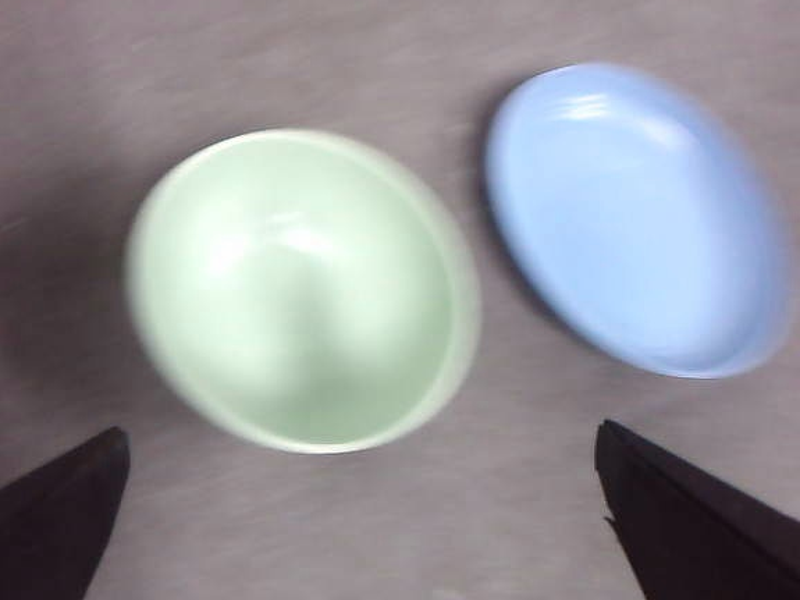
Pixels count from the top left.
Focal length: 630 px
<question>Suppose the blue plate at pixel x=637, y=219 gets flicked horizontally so it crosses the whole picture before leaving. Does it go right or left? Format: JSON</question>
<answer>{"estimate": "left"}</answer>
<question>Laying a cloth over one half of the frame, right or left, which half leaves the blue plate at pixel x=637, y=219 covered? Format: JSON</question>
<answer>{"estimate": "right"}</answer>
